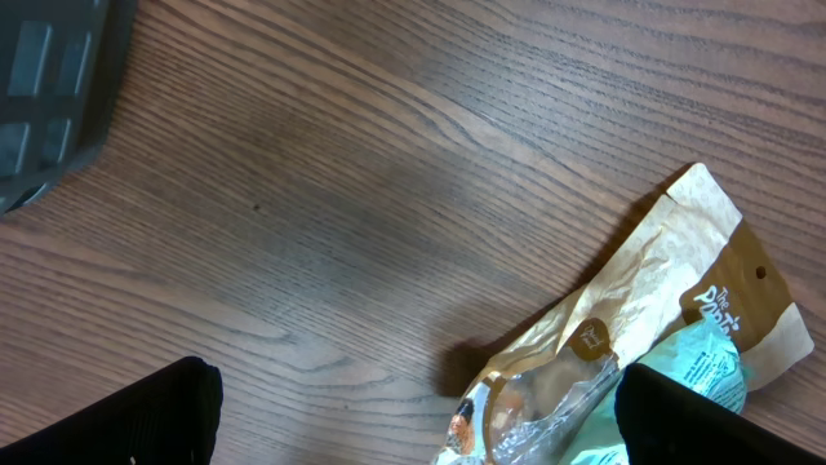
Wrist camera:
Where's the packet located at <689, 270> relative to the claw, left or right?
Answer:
Right
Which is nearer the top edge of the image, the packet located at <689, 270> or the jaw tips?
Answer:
The packet located at <689, 270>
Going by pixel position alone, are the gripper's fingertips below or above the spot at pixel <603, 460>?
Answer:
Above
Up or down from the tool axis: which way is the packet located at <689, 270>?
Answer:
Down
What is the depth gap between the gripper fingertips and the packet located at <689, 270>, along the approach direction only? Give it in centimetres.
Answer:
12.2 cm
